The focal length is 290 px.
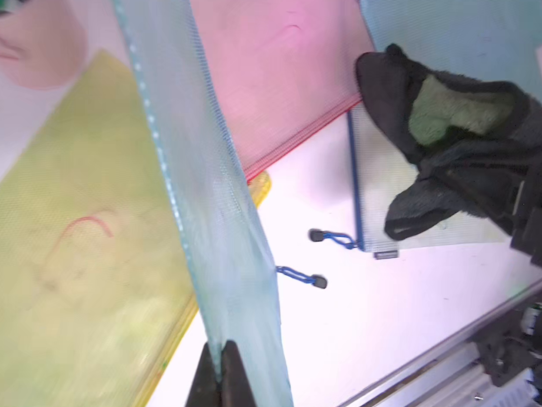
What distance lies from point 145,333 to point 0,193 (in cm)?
19.0

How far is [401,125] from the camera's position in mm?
293

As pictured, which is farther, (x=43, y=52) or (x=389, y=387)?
(x=389, y=387)

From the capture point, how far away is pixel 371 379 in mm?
395

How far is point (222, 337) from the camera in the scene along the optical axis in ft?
0.29

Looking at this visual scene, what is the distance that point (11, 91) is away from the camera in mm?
241

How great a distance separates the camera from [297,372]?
0.35 metres

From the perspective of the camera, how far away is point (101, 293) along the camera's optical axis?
27.1cm

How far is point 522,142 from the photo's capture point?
0.806 feet

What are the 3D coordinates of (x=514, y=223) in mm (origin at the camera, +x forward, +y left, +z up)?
(261, -184, -13)

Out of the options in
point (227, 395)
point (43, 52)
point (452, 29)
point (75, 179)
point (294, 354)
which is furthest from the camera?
point (452, 29)

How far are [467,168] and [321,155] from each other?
0.471ft

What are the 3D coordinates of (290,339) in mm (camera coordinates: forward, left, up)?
(351, -20, -146)

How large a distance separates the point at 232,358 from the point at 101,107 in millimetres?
282

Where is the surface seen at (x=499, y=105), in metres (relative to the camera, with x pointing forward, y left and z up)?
(0.254, -0.172, 0.072)

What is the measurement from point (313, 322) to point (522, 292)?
1.125 feet

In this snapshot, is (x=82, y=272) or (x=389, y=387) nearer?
(x=82, y=272)

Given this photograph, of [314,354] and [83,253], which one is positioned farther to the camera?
[314,354]

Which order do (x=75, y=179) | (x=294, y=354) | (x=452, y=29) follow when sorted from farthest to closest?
1. (x=452, y=29)
2. (x=294, y=354)
3. (x=75, y=179)

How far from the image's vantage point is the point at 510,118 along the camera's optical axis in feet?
0.81

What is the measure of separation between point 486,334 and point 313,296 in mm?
265

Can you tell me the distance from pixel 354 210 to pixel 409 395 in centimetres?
23.4

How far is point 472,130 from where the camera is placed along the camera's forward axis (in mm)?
266
